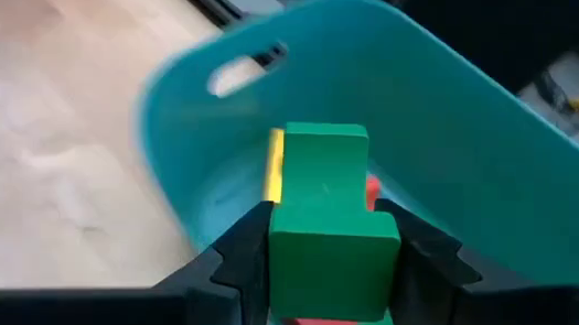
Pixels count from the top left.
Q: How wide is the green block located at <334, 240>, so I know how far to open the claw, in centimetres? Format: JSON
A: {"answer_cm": 2.9}
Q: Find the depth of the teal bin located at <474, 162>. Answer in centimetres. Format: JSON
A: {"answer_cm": 23.9}
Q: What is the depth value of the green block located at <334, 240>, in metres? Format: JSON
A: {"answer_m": 0.081}
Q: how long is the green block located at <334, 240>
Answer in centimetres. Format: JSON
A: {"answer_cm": 5.2}
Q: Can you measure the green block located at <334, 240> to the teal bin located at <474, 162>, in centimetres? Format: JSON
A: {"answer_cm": 19.5}
